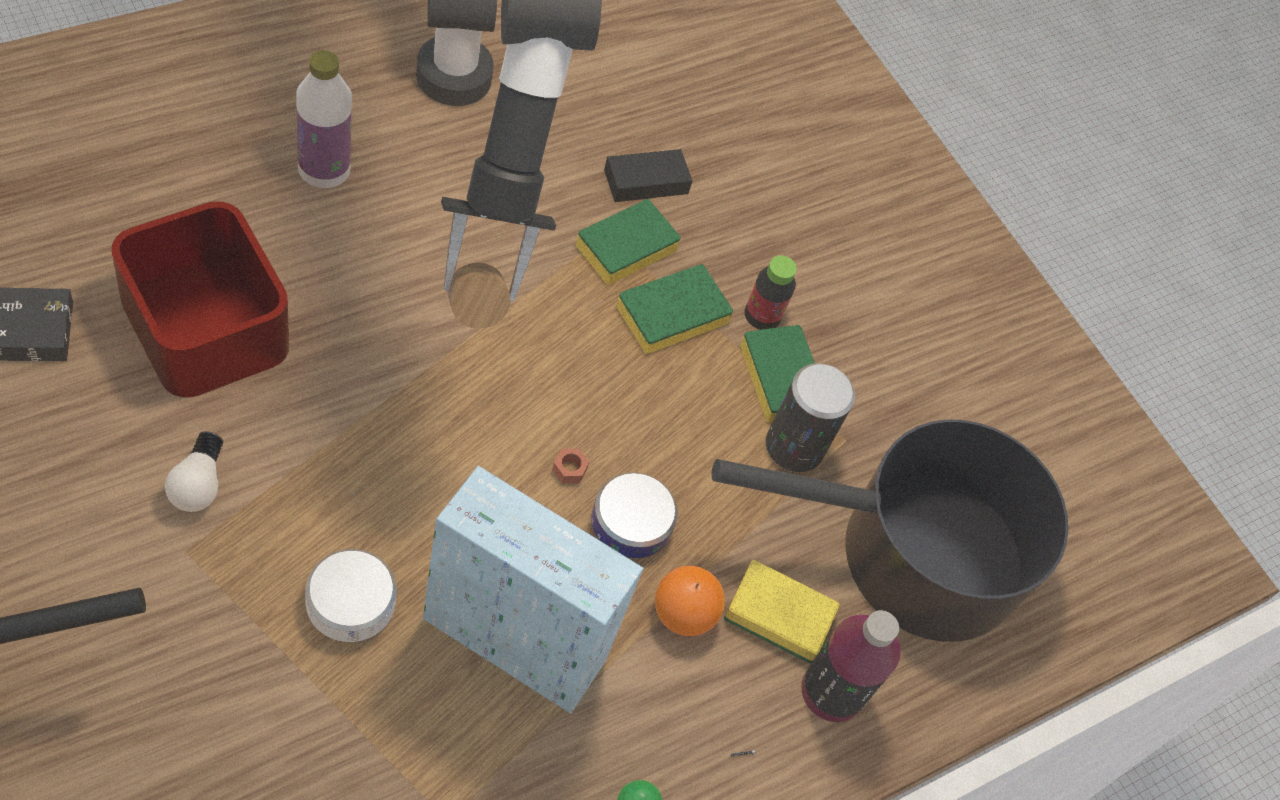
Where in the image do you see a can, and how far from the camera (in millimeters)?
(350, 595), 1458 millimeters

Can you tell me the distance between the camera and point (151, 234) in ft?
5.181

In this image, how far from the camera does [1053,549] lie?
61.26 inches

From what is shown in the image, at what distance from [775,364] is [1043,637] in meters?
0.403

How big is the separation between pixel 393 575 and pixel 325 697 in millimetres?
130

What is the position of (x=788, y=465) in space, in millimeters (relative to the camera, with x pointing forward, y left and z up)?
(1642, -158, -70)

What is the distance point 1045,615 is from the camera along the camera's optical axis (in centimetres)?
161.8

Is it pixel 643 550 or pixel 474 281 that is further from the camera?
pixel 643 550

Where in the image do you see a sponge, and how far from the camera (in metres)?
(627,241), 1.744 metres

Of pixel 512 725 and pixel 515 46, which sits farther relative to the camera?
pixel 512 725

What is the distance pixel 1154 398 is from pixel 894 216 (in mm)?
1024

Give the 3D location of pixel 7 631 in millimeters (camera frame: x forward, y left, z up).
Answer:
(1295, 530, -194)

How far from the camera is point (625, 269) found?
1.735 m

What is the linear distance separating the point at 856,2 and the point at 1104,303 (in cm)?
79.5

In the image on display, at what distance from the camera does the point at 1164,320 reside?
2777mm

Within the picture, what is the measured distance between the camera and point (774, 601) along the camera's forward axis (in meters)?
1.541

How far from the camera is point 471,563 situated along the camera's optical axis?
1.343 m

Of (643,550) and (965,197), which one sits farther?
(965,197)

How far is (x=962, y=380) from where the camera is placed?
1.758 m
